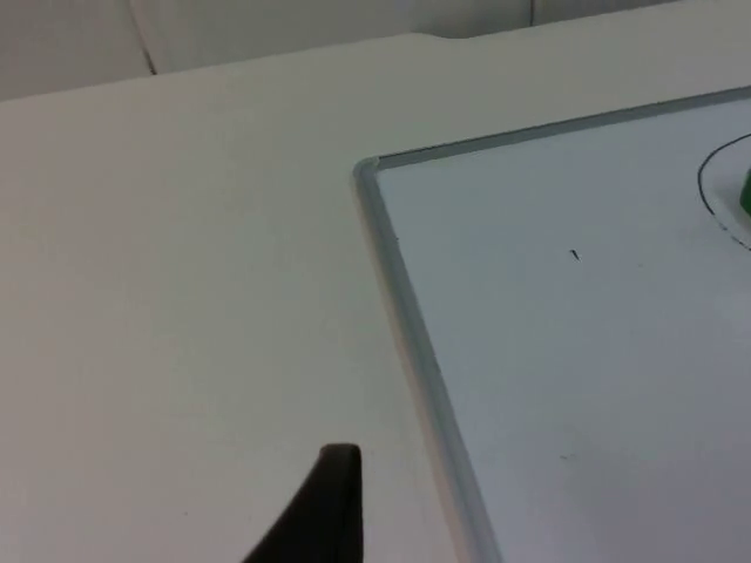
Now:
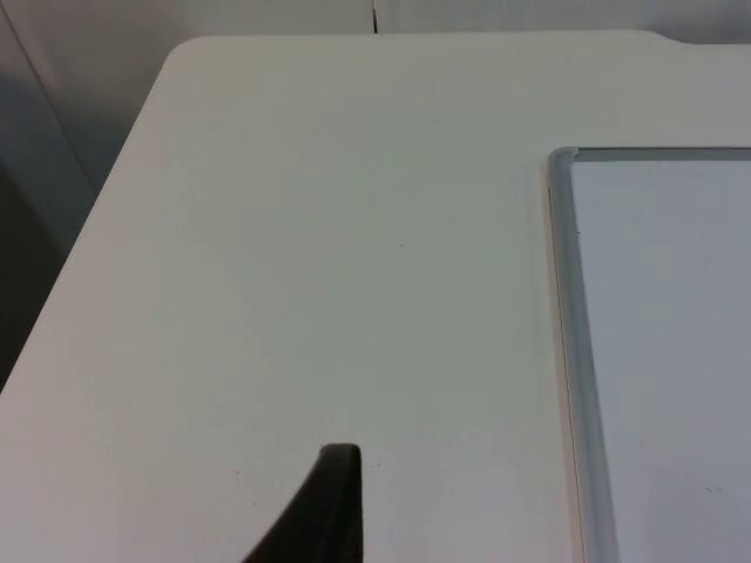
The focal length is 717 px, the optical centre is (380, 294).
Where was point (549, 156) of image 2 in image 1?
[354, 170]
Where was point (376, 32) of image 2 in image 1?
[153, 73]
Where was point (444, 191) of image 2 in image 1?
[258, 224]
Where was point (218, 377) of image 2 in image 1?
[53, 477]
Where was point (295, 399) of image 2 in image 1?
[144, 479]
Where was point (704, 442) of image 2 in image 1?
[550, 413]
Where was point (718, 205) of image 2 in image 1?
[515, 187]
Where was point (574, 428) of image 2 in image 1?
[432, 431]
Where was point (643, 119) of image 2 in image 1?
[433, 117]
